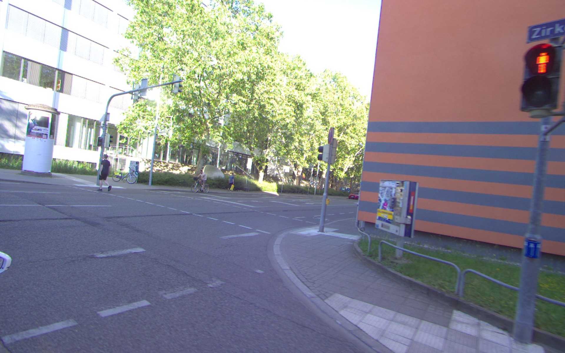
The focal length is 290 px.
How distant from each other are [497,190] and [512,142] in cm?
113

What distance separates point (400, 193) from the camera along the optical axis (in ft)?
18.0

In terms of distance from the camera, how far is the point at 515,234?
672 centimetres

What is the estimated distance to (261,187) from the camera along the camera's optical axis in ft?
113

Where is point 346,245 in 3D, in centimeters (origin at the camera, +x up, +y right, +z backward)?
(-162, 173, -805)

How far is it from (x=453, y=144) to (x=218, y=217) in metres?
7.74

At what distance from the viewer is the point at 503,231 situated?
684cm

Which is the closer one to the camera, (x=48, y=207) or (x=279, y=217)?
(x=48, y=207)

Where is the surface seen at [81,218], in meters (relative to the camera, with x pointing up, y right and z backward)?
(-0.83, -5.17, -7.43)

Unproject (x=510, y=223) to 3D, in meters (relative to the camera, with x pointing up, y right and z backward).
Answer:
(-0.88, 5.29, -6.78)

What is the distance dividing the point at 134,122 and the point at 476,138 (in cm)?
2549

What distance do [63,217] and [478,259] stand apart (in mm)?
9639

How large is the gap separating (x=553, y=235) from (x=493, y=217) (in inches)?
43.6

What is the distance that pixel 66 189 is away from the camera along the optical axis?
14346 millimetres

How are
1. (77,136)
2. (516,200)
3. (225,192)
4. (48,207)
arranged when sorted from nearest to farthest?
(516,200) → (48,207) → (225,192) → (77,136)

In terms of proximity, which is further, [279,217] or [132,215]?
[279,217]

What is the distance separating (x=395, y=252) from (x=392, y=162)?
9.48ft

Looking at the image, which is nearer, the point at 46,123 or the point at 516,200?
the point at 516,200

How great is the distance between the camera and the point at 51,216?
23.2 feet

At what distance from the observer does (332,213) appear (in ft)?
61.3

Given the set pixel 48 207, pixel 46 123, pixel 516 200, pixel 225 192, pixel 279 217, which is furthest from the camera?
pixel 225 192

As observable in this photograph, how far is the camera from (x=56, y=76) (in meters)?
27.1

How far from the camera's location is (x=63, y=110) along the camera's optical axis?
27606mm
